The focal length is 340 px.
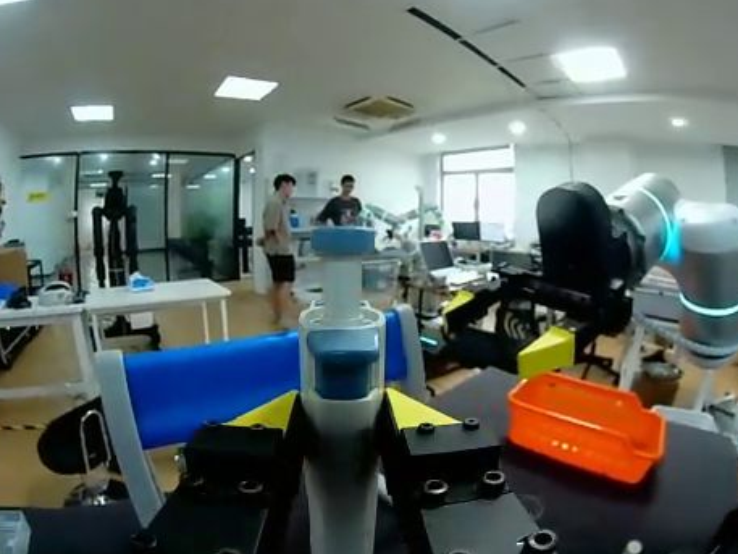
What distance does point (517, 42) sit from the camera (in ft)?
6.966

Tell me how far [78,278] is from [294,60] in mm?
4624

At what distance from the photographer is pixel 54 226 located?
3.583 meters

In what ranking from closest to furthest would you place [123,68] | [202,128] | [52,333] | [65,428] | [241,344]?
[241,344]
[65,428]
[123,68]
[52,333]
[202,128]

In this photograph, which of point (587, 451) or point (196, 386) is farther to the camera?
point (587, 451)

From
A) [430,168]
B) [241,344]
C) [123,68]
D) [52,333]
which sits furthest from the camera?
[430,168]

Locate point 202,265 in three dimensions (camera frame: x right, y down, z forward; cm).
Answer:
(-285.8, -18.0, 542.7)

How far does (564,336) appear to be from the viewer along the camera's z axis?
0.634 feet

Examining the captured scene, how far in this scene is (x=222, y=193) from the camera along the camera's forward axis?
5.439 meters

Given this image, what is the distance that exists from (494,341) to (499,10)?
2.167 m

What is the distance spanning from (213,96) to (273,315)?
8.913 feet

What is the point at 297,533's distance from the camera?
324 millimetres

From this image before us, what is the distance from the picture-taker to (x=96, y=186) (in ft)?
13.096

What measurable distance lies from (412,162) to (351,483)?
6.646 metres

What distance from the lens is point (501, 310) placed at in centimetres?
155.6

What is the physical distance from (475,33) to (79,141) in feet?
18.443

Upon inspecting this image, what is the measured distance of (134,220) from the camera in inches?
96.55

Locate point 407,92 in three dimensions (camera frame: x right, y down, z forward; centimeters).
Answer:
(48.3, -210.5, 352.7)

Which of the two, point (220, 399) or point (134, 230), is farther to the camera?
point (134, 230)

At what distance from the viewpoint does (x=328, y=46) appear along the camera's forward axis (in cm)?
240.2

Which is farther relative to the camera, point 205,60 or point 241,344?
point 205,60

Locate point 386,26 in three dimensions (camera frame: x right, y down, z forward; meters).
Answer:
(0.178, -1.886, 2.091)

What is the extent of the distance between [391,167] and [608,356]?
4725 mm
